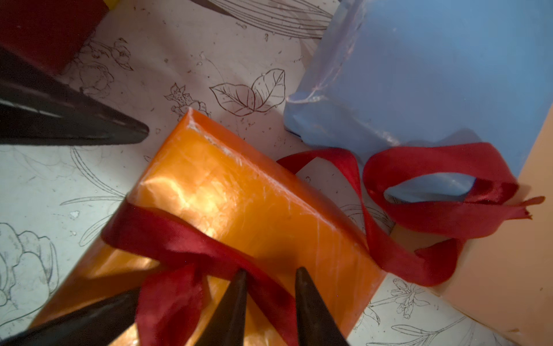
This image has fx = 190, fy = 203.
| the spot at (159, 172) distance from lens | 88 millimetres |
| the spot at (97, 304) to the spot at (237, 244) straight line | 59 millimetres |
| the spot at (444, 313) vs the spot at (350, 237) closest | The spot at (350, 237) |
